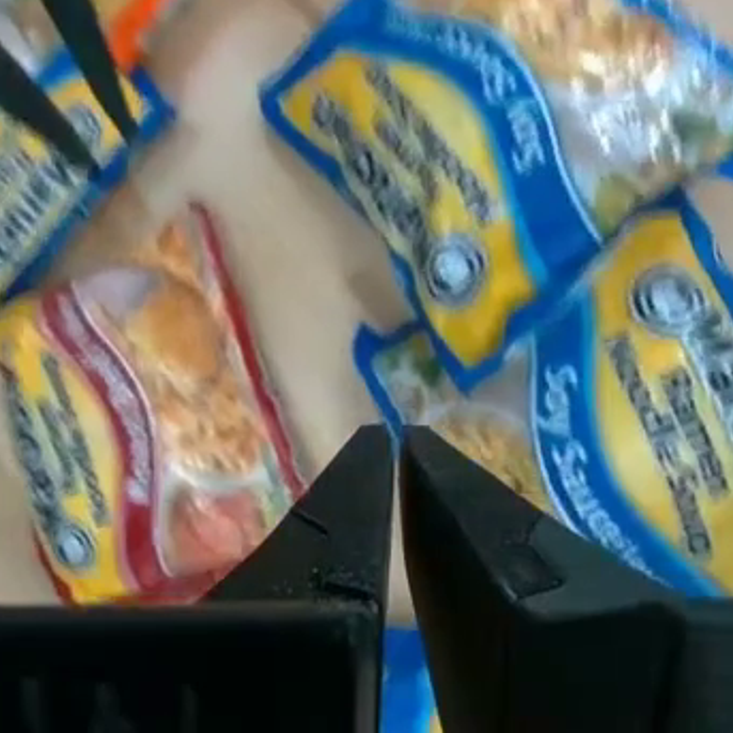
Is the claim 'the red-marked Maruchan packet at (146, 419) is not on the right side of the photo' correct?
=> yes
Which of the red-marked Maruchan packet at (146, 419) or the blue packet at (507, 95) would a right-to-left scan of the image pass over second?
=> the red-marked Maruchan packet
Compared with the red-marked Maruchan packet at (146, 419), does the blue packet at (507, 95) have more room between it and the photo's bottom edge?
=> yes
